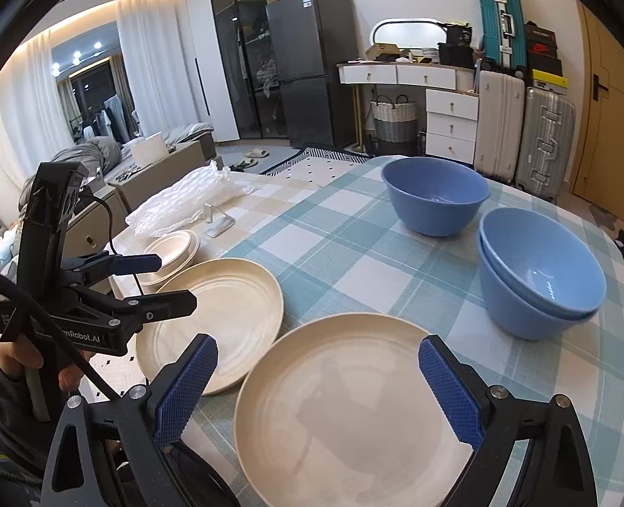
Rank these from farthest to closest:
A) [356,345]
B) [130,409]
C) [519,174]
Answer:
[519,174]
[356,345]
[130,409]

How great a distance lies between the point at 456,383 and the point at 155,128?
3.609 meters

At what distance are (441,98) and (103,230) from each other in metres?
1.884

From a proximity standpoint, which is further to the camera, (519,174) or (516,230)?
(519,174)

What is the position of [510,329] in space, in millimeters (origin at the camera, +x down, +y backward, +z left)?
(71, -188, -191)

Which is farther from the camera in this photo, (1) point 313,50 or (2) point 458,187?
(1) point 313,50

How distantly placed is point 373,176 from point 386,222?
0.177 m

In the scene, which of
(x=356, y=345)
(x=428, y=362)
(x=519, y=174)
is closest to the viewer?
(x=428, y=362)

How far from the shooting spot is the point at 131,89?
6.803ft

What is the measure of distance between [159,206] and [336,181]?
50.0 centimetres

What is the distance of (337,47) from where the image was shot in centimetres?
151.9

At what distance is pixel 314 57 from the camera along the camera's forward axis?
5.009 feet

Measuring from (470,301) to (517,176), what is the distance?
153.4cm

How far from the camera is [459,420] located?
6.4 cm

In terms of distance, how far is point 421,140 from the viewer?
1.654 meters

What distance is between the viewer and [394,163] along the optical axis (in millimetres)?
372

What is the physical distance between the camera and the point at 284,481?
13.7 centimetres

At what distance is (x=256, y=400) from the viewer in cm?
18.3

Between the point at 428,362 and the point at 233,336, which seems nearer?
the point at 428,362

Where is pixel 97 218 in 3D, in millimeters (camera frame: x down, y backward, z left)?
(-154, -770, 856)

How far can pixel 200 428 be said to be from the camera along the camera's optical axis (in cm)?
18.6

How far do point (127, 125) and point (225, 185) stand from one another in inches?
179.56

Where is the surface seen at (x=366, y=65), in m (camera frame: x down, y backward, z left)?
(-1.279, -1.391, -0.352)
